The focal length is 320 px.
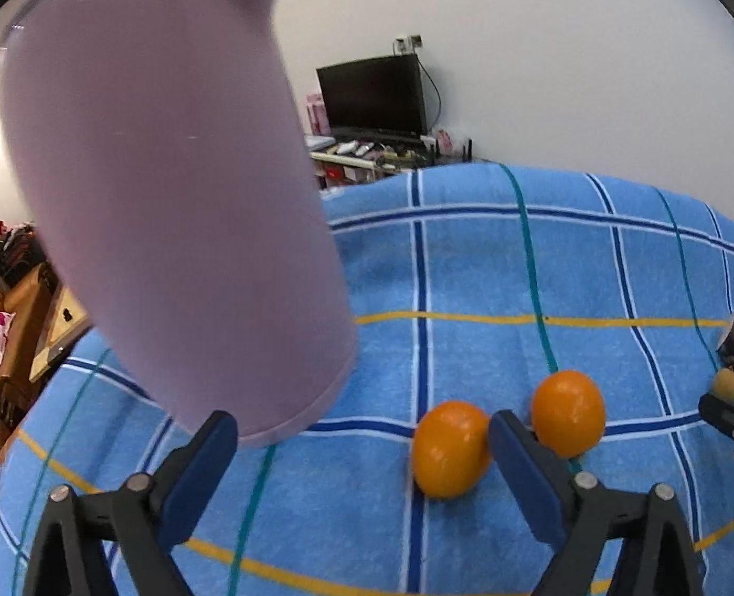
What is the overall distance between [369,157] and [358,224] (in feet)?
4.747

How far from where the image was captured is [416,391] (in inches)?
6.32

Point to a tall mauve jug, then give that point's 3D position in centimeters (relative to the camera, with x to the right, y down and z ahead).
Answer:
(171, 218), at (-5.8, -2.5, 8.2)

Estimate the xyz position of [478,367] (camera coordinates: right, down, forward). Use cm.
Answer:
(6.1, 3.7, 16.4)

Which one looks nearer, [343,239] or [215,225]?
[215,225]

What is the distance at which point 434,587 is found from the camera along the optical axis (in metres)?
0.086

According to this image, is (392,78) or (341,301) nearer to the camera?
(341,301)

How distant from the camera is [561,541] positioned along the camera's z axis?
4.8 centimetres

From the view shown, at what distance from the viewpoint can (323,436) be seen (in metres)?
0.149

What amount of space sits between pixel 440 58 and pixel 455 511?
1698 millimetres

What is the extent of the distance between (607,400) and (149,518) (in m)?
0.202

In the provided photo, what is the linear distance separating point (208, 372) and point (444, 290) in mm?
153

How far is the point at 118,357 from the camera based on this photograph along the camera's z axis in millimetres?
113

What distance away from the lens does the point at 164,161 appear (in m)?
0.072

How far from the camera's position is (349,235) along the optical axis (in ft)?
0.776

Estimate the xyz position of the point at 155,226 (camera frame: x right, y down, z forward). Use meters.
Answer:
(-0.063, -0.023, 0.080)

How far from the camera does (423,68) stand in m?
1.307

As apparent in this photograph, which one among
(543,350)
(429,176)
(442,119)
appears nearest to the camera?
(543,350)
